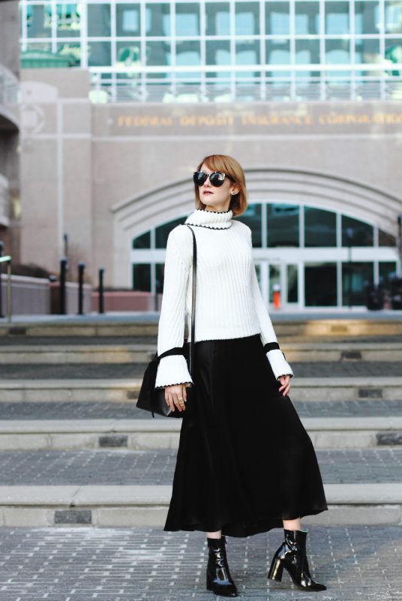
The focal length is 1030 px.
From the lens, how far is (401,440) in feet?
26.4

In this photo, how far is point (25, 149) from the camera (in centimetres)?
5467

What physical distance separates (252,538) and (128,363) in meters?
7.68

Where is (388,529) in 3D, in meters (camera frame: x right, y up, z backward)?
(1.05, -1.28, -5.76)

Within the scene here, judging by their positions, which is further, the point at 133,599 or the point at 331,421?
the point at 331,421

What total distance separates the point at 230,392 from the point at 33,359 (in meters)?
9.11

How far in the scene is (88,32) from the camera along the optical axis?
61163mm

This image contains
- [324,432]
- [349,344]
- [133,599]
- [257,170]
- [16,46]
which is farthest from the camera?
[257,170]

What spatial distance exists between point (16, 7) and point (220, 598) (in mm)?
34724

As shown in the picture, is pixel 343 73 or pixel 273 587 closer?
pixel 273 587

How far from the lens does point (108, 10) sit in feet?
201

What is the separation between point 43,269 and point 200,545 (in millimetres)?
29537

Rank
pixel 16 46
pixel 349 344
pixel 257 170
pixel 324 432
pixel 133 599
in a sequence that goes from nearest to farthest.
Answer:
pixel 133 599 < pixel 324 432 < pixel 349 344 < pixel 16 46 < pixel 257 170

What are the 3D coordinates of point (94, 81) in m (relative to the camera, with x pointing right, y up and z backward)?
(-6.15, 12.60, -59.29)

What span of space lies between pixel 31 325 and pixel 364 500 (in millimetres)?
11512

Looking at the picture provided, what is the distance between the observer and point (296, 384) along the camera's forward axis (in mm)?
10218

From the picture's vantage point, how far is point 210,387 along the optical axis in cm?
449

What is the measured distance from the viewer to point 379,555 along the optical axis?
203 inches

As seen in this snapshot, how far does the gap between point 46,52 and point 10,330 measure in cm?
4320

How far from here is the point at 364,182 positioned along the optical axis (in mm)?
53953

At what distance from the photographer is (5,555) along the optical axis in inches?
209

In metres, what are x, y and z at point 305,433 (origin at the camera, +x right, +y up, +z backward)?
(0.46, -0.59, -4.56)
